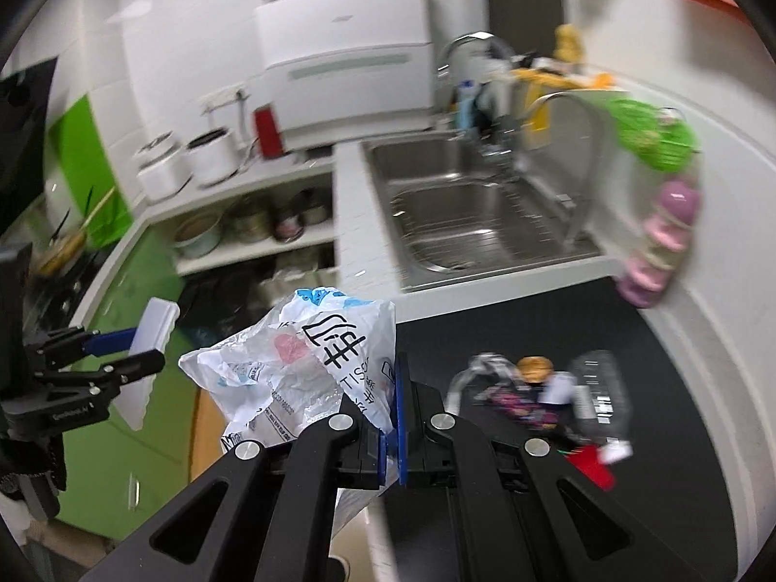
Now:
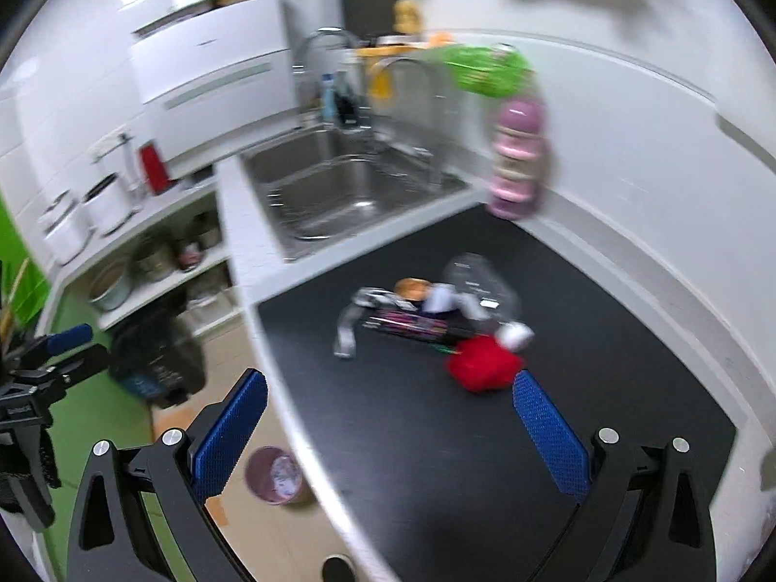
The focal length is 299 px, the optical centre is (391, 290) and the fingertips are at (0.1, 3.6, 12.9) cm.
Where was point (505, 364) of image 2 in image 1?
[599, 483]
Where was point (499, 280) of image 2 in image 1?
[619, 384]
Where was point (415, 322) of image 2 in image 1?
[528, 410]
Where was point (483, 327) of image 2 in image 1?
[588, 432]
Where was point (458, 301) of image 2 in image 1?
[574, 394]
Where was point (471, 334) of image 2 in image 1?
[576, 439]
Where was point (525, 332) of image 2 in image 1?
[627, 453]
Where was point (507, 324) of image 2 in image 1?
[615, 441]
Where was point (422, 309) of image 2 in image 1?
[538, 397]
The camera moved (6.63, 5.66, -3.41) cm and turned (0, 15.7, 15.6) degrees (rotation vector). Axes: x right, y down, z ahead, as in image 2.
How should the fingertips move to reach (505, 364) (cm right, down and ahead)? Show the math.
In image 1: (599, 483)
Lens distortion: too large to triangulate
Depth ≈ 27.1 cm
Right of the camera ≈ 11.2 cm
Down from the camera ≈ 7.2 cm
Offset = (right, down, depth) - fingertips = (11.2, 7.2, 27.1) - (0.1, 3.6, 12.9) = (11.1, 3.6, 14.2) cm
Would the fingertips close on that exact spot? no
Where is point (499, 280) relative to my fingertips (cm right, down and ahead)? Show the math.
In image 1: (619, 384)
Lens distortion: too large to triangulate
Depth ≈ 33.0 cm
Right of the camera ≈ 12.5 cm
Down from the camera ≈ -1.1 cm
Offset = (right, down, depth) - fingertips = (12.5, -1.1, 33.0) - (0.1, 3.6, 12.9) = (12.4, -4.7, 20.1) cm
Would the fingertips close on that exact spot? no
